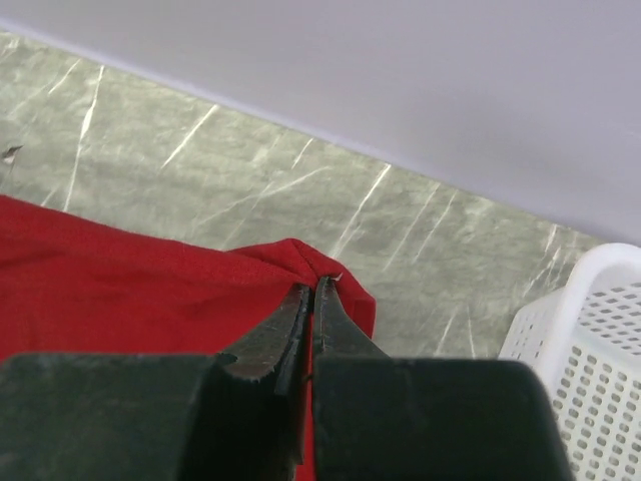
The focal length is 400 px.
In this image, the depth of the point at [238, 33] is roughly 24 cm.
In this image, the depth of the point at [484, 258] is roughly 34 cm.
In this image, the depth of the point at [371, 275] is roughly 32 cm.
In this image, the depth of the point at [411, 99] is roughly 25 cm.
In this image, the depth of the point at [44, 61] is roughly 30 cm.
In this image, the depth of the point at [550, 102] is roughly 22 cm.
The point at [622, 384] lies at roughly 34 cm from the camera.
